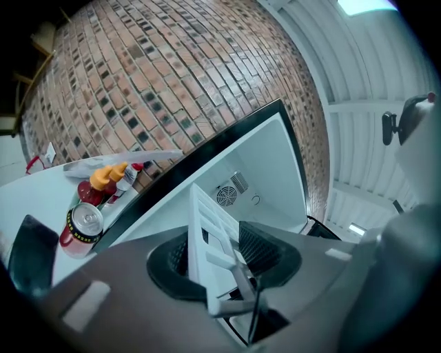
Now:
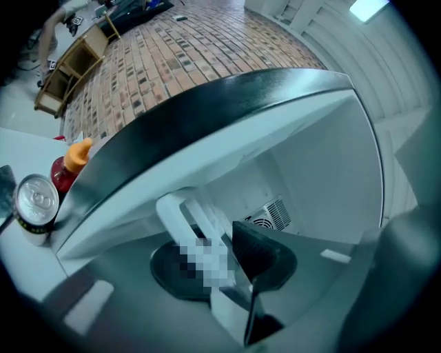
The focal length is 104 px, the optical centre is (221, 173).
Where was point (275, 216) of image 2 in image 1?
[236, 184]
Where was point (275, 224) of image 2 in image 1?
[238, 189]
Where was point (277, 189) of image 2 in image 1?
[236, 166]
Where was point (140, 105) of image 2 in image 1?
[108, 102]
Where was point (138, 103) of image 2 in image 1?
[105, 100]
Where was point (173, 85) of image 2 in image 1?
[138, 77]
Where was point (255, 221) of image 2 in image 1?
[223, 189]
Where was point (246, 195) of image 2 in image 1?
[214, 172]
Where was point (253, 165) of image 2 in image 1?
hidden
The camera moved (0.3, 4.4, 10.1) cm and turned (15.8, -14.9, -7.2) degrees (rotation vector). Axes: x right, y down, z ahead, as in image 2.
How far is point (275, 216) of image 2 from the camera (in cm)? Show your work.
Same point in image 1: (236, 184)
Lens distortion: too large to triangulate
Depth by eye ≈ 24.6 cm
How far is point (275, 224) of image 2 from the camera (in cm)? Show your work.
Same point in image 1: (238, 189)
Lens distortion: too large to triangulate
Depth by eye ≈ 24.5 cm
